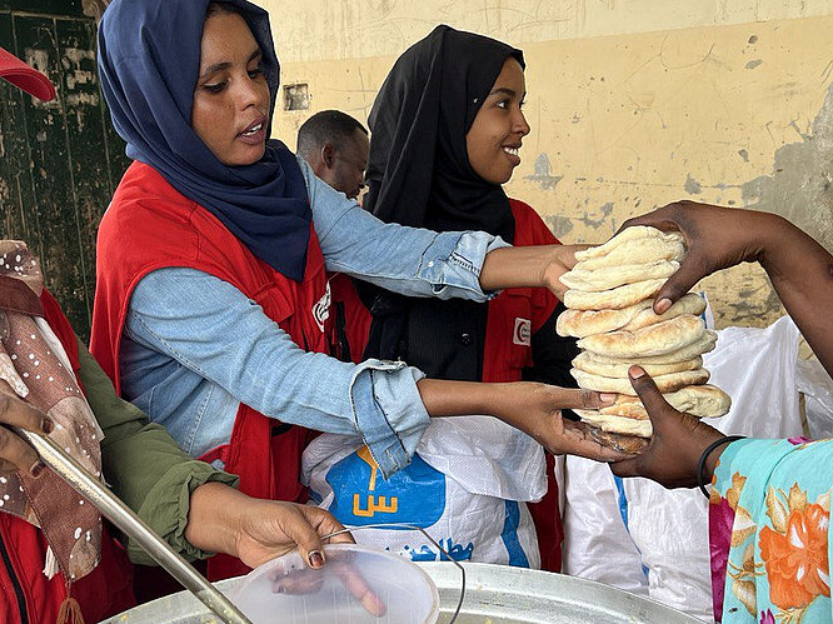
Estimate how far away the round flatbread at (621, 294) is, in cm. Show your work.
Edge pixels: (562, 303), (660, 289)
Real size: about 15.9 cm
Size in pixels = sqrt((660 - 562)^2 + (303 - 289)^2) = 99 px
Focal length: about 870 px
Depth = focal length * real size / size in pixels = 870 * 15.9 / 99 = 139.7 cm
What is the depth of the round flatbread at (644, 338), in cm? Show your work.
Edge pixels: (582, 349), (704, 322)
Real size: about 19.6 cm
Size in pixels = sqrt((704 - 582)^2 + (349 - 322)^2) = 125 px
Depth = focal length * real size / size in pixels = 870 * 19.6 / 125 = 136.4 cm
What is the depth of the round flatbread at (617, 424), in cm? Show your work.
Edge pixels: (581, 419), (652, 427)
Real size: about 11.6 cm
Size in pixels = sqrt((652 - 581)^2 + (427 - 419)^2) = 71 px
Depth = focal length * real size / size in pixels = 870 * 11.6 / 71 = 142.1 cm
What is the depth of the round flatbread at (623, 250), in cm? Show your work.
Edge pixels: (576, 254), (683, 242)
Real size: about 17.6 cm
Size in pixels = sqrt((683 - 576)^2 + (254 - 242)^2) = 108 px
Depth = focal length * real size / size in pixels = 870 * 17.6 / 108 = 141.8 cm
